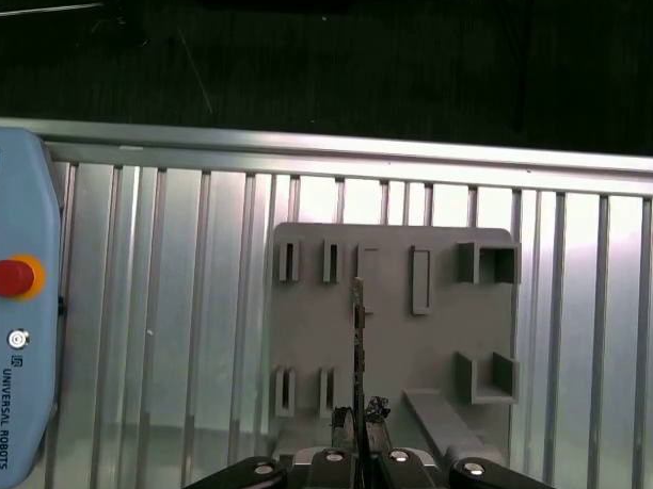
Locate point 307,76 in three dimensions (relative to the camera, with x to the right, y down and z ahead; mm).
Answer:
(-51, -463, 1165)

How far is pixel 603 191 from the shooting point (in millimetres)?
373

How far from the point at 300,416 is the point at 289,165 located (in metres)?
0.217

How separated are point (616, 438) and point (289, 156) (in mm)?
381

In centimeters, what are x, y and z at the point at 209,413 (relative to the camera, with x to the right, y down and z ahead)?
(-10.1, 14.8, 36.5)

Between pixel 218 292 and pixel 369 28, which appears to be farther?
pixel 369 28

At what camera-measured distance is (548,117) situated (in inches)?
45.90

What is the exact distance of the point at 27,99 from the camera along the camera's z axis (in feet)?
3.784

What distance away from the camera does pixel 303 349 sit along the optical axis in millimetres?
361

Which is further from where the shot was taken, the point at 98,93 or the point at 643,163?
the point at 98,93

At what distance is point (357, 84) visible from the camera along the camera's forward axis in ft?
3.820

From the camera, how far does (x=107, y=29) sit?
116.2 centimetres

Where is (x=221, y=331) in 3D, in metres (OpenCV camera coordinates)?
(-0.091, 0.076, 0.367)

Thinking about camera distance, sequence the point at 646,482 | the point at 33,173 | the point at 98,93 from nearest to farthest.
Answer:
the point at 33,173
the point at 646,482
the point at 98,93

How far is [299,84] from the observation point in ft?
3.817

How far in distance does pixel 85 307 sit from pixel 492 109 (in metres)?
1.125

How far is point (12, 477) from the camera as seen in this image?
33.1 centimetres

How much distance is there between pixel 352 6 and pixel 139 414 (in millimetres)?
1169

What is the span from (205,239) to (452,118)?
0.974 meters

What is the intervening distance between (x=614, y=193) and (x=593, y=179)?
0.022 metres

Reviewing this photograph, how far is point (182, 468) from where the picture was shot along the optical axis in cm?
36.3

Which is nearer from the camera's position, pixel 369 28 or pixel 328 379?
pixel 328 379

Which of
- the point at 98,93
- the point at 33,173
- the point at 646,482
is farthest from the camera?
the point at 98,93
